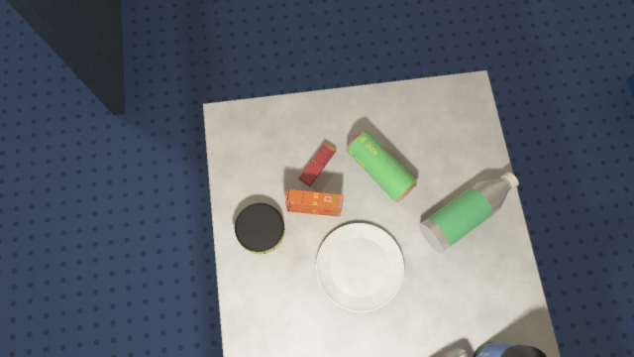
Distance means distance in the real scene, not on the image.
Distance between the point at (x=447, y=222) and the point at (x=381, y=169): 141 mm
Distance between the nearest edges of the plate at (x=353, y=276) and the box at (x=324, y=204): 19 mm
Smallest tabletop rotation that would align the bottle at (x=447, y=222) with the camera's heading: 52 deg
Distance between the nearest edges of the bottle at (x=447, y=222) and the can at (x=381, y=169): 53 mm
